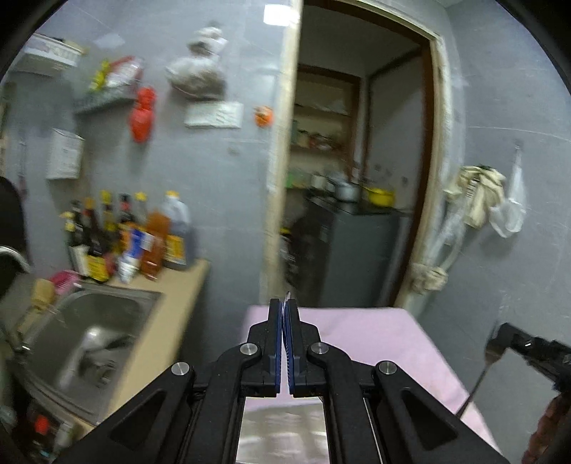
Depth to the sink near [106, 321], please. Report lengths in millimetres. roughly 495 mm
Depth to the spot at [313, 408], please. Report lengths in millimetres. roughly 204 mm
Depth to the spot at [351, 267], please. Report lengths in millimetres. roughly 1278 mm
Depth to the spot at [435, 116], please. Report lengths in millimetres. roughly 683 mm
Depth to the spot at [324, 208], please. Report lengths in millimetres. roughly 1279 mm
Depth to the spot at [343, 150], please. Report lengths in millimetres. roughly 1894 mm
